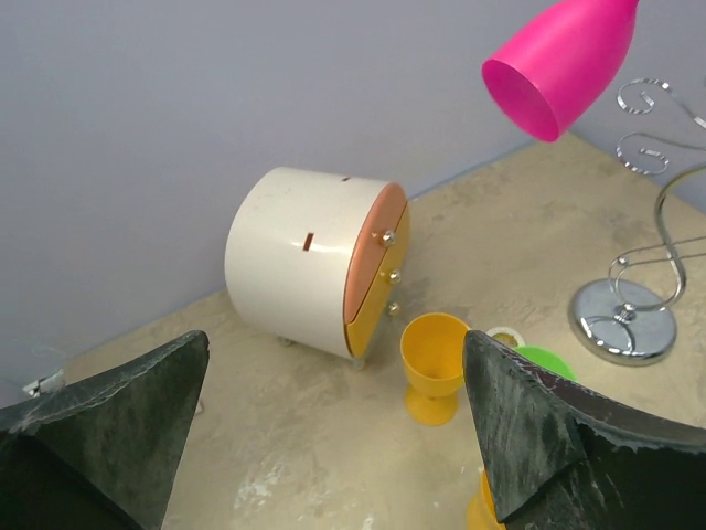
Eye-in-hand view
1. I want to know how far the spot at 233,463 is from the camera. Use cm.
About 57.8 cm
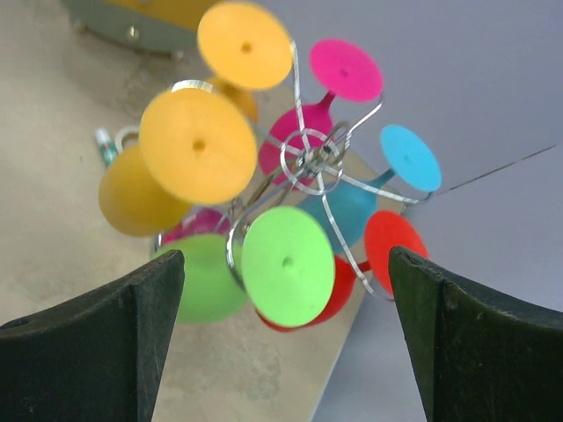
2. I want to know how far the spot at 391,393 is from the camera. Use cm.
About 50.8 cm
